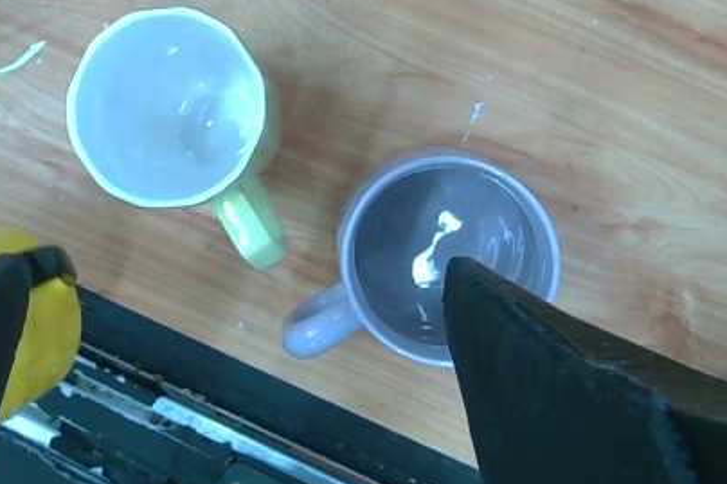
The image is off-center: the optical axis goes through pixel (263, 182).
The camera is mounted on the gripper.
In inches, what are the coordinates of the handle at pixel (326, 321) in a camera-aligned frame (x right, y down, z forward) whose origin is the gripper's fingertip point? (1.4, 1.7, 6.4)
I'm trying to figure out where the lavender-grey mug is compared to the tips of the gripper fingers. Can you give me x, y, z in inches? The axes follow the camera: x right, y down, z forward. (3.9, -0.3, 8.7)
